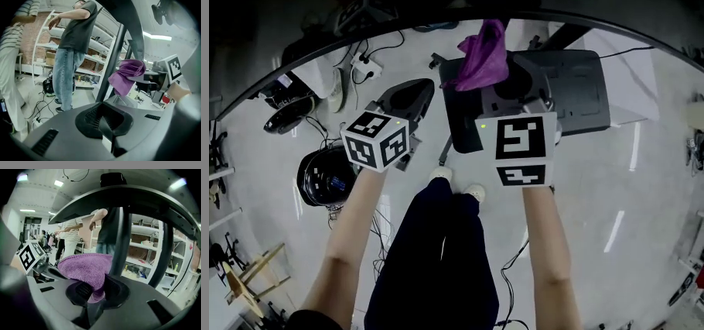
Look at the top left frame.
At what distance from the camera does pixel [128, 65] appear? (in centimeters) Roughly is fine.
about 14 centimeters
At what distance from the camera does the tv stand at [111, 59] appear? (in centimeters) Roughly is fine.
about 23 centimeters
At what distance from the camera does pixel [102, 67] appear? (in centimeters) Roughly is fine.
about 213 centimeters
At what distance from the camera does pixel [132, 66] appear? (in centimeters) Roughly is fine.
about 13 centimeters
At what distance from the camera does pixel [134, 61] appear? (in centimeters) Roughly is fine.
about 13 centimeters
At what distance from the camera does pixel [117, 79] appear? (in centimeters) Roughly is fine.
about 15 centimeters
